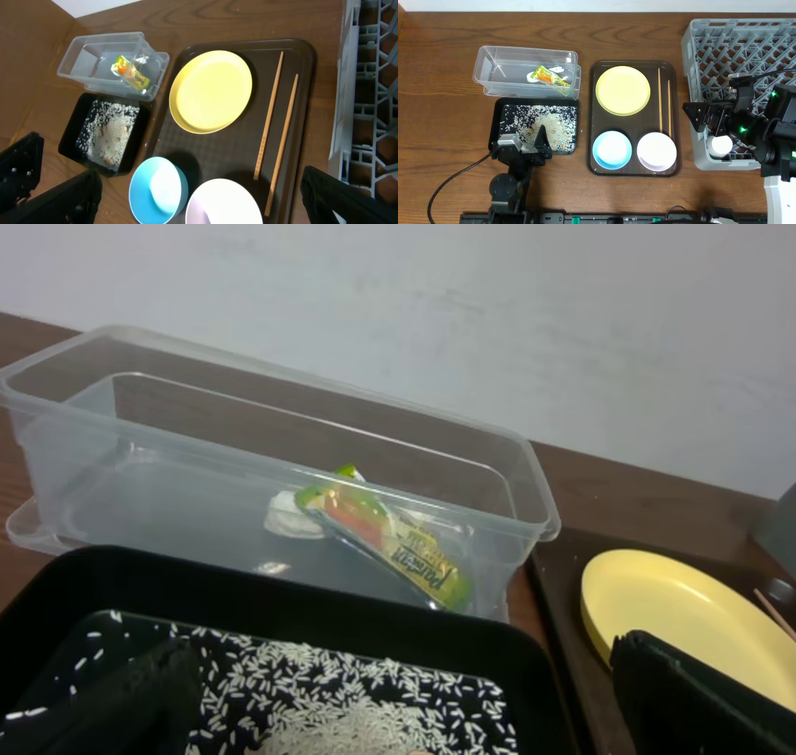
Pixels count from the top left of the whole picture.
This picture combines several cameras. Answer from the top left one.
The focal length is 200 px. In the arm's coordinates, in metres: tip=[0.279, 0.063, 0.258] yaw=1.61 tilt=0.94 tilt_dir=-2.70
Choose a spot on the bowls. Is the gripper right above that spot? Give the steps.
Bowls: pixel (199, 199)
Where the gripper would land: (278, 194)
Offset right in the image ~ -0.119 m
Offset up in the image ~ -0.007 m
Image right, in the arm's axes = (cos(yaw), sin(yaw)) = (cos(1.61), sin(1.61)) = (-0.039, 0.999)
Image up, in the arm's axes = (-sin(yaw), cos(yaw)) = (-0.999, -0.039)
Move = offset right * image right + offset up * image up = -0.119 * (-0.039, 0.999) + (-0.007) * (-0.999, -0.039) = (0.012, -0.119) m
Target = tip + move = (0.279, 0.063) + (0.012, -0.119) = (0.291, -0.056) m
Distance to move = sqrt(0.012**2 + (-0.119)**2) = 0.120 m
Lined up (within 0.02 m)? 0.120 >= 0.02, so no
